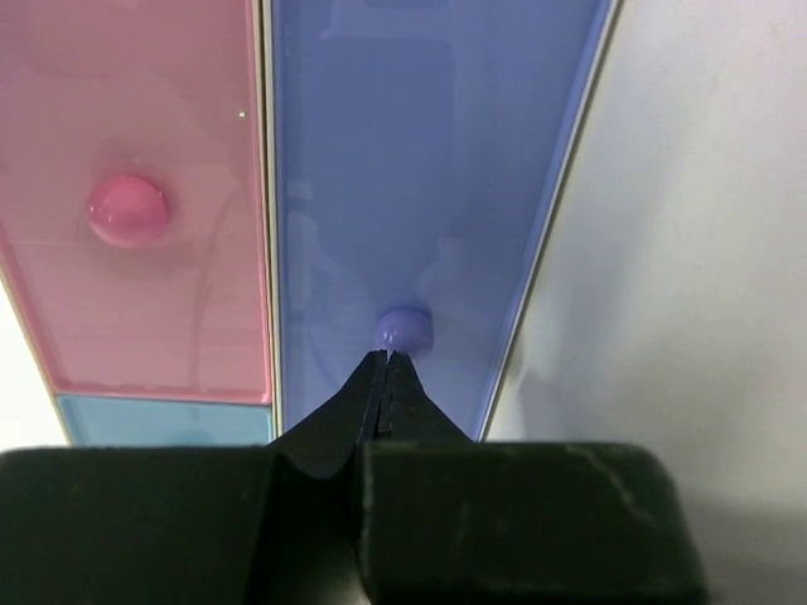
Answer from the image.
left or right the pink drawer seen at (119, 87) ... left
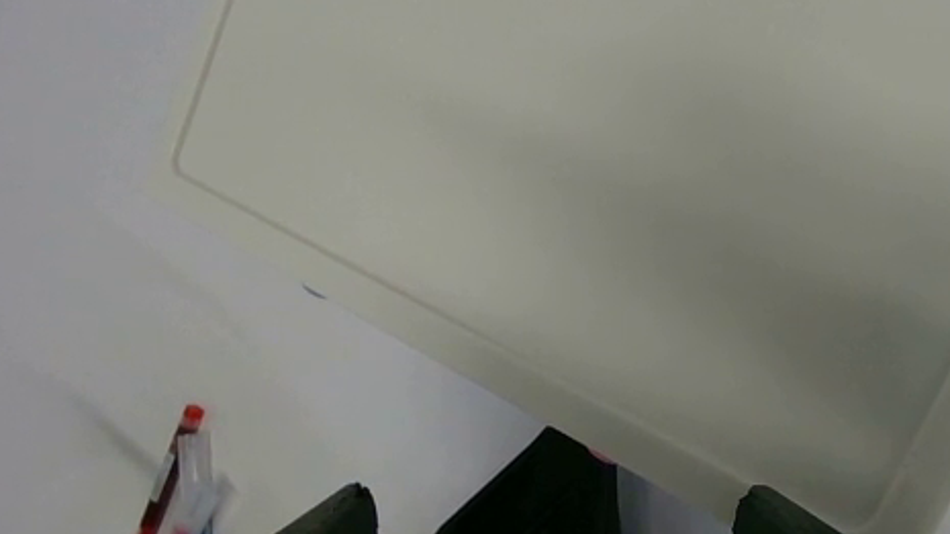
left or right the red pen seen at (191, 422) ... left
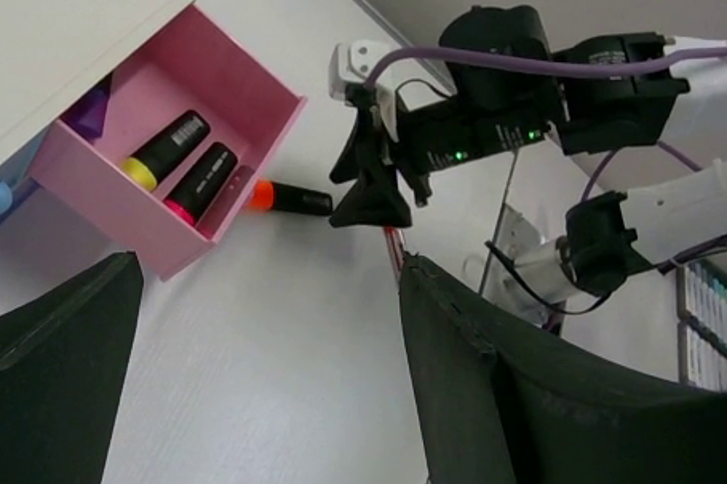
left or right the pink drawer seen at (192, 66) ... left
